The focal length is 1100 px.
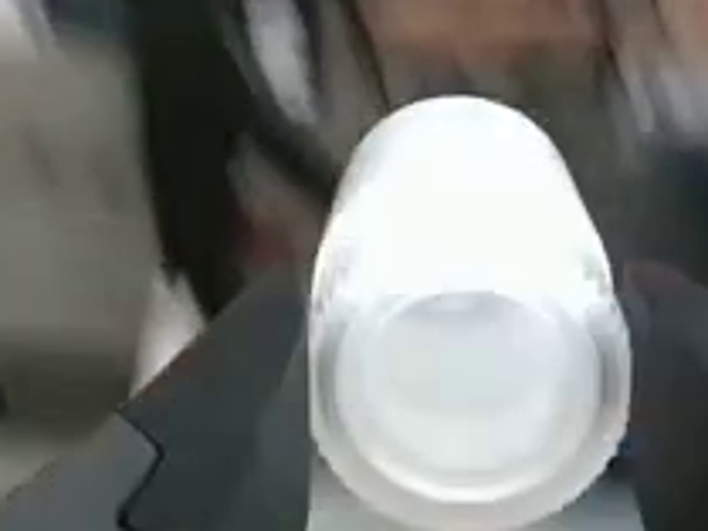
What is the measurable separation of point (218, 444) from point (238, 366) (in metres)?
0.012

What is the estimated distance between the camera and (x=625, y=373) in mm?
102

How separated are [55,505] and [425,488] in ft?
0.149

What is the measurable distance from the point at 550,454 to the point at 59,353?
66.6cm

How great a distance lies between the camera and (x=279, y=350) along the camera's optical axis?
0.291 ft

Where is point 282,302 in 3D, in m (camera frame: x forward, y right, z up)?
(0.099, -0.006, -0.003)

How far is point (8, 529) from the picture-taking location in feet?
0.211

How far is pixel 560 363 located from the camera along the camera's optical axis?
10.2 centimetres

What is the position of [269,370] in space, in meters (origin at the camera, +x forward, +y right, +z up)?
(0.085, -0.006, -0.008)

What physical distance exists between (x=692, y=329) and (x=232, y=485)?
4.3 centimetres

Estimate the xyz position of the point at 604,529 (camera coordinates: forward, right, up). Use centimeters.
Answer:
(57.1, 12.6, -13.1)

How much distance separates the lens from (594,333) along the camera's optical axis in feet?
0.332

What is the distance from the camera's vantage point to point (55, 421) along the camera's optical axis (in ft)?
2.222

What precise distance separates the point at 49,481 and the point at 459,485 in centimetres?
4.5

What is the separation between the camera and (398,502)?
0.344ft

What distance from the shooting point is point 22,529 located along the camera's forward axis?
6.4 centimetres

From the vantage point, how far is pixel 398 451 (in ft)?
0.340
